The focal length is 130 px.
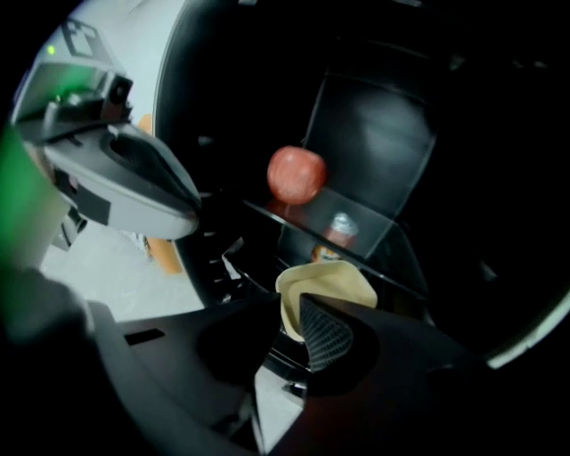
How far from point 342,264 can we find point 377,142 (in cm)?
26.8

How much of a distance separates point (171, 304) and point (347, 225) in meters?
0.791

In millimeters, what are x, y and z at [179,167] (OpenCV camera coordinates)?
(-95, -52, 95)

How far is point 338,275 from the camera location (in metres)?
0.262

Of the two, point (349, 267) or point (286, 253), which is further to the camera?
point (286, 253)

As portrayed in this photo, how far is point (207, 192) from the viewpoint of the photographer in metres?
0.172

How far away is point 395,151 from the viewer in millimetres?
214

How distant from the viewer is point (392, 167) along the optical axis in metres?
0.230

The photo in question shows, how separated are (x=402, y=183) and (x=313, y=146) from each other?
0.727 ft

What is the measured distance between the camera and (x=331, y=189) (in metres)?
0.313

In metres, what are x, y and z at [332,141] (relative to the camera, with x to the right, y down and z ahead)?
(0.106, -0.198, 0.271)

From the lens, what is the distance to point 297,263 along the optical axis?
45.3 centimetres

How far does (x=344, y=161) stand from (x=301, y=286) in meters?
0.281

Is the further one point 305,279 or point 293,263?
point 293,263

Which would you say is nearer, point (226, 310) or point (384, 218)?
point (226, 310)

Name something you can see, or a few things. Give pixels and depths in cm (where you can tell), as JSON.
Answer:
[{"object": "small drink can", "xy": [341, 227], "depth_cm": 22.2}, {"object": "clear glass shelf", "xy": [374, 255]}, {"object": "pale cream container", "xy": [324, 283], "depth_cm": 24.8}]

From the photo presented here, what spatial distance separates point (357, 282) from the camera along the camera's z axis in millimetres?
235

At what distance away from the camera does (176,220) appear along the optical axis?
0.065 metres
